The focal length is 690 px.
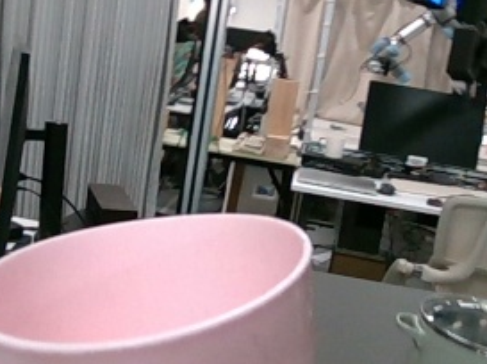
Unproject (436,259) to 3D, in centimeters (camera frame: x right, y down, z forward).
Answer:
(66.8, 27.0, 244.6)

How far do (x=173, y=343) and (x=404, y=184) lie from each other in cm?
292.3

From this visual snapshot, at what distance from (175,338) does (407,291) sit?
158.4 cm

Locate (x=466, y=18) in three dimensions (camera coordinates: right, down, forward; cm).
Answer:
(27.1, -19.9, 85.1)

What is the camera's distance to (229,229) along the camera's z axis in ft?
0.56

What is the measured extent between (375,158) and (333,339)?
1934 mm

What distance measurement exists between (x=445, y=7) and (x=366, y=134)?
7.333 ft

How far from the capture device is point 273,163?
308.8 cm

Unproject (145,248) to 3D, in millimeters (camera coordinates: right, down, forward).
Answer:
(-25, 17, 175)

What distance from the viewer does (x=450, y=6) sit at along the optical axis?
2.881 feet

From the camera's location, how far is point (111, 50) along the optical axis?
2731 mm

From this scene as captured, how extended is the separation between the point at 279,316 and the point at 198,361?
0.059 feet

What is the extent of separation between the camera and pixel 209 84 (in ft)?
5.23

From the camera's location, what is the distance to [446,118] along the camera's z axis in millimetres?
3123

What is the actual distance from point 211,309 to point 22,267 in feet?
0.16

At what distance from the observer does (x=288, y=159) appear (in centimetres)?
308.3

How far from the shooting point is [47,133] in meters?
1.20

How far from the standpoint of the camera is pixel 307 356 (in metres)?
0.14
